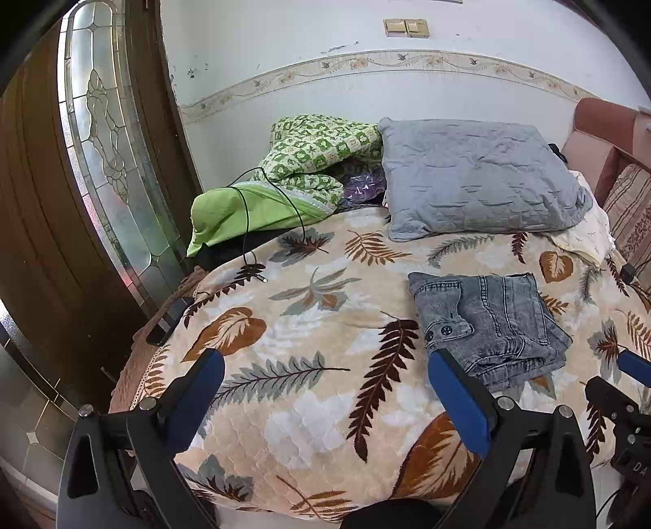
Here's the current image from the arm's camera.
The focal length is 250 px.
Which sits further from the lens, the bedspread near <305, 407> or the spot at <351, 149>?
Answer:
the spot at <351, 149>
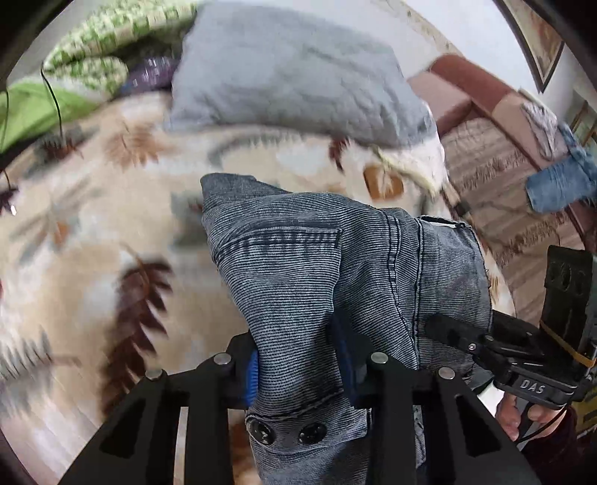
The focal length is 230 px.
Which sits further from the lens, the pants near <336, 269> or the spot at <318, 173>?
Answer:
the spot at <318, 173>
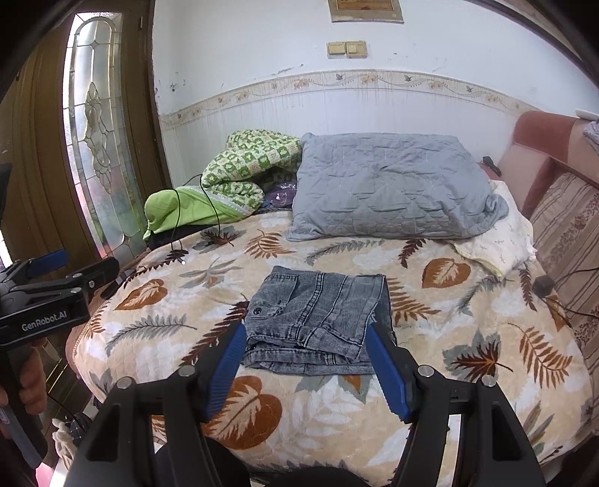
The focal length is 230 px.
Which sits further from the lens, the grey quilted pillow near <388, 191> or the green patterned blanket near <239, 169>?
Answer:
the green patterned blanket
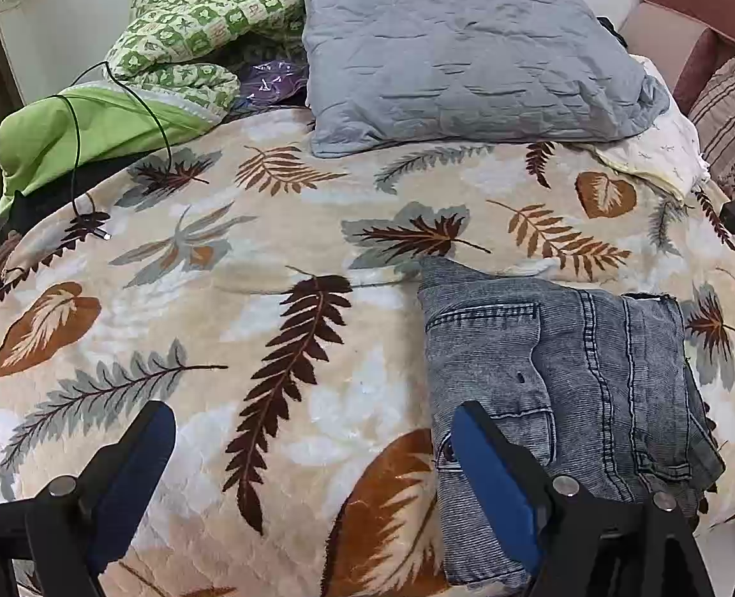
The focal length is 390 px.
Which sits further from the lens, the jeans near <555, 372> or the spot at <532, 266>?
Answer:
the spot at <532, 266>
